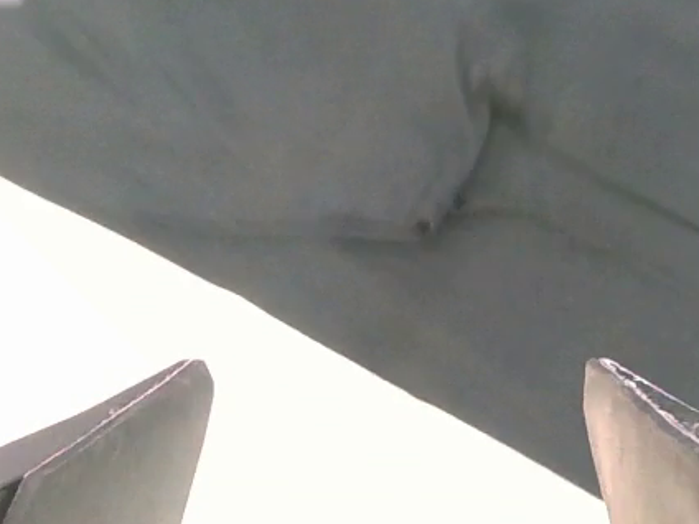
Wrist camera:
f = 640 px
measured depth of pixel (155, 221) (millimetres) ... 339
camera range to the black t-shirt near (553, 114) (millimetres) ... 310
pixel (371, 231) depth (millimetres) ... 319
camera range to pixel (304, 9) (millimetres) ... 340
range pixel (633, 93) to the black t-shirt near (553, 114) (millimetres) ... 42
